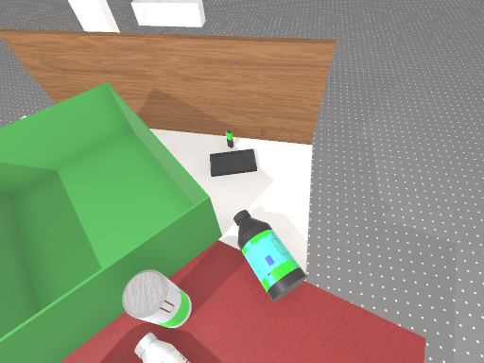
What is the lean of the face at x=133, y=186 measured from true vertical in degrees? 90 deg
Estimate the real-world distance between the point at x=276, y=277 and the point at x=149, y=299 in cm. 17cm
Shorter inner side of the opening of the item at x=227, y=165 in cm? 6cm
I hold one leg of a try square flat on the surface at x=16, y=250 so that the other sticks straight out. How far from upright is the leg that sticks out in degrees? 90 deg
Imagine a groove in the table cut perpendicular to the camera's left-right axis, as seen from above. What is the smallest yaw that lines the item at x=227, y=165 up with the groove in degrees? 88 deg
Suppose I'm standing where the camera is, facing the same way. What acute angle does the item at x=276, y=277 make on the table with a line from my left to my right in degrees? 59 deg
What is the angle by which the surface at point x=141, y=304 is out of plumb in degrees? 90 deg
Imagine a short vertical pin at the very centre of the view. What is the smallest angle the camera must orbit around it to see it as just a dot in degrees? 36 deg
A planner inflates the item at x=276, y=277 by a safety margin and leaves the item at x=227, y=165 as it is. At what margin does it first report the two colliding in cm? 12cm
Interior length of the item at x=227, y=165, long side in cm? 10cm
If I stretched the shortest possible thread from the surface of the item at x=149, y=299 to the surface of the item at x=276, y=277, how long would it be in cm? 11cm
